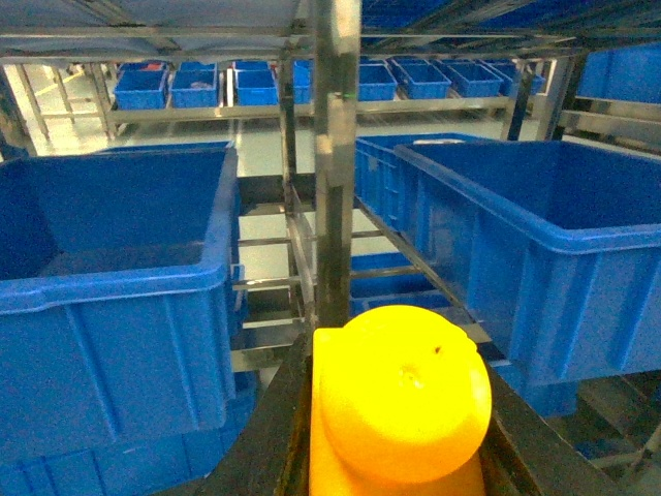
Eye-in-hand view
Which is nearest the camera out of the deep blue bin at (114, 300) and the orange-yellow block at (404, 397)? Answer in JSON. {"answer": "orange-yellow block"}
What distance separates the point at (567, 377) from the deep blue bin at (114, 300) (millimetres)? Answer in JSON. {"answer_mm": 428}
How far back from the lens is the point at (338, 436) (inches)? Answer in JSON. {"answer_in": 2.7}
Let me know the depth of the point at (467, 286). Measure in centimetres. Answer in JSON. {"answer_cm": 52.9}
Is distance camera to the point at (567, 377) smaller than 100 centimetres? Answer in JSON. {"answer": true}
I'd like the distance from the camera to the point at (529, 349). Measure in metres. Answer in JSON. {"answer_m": 0.420}
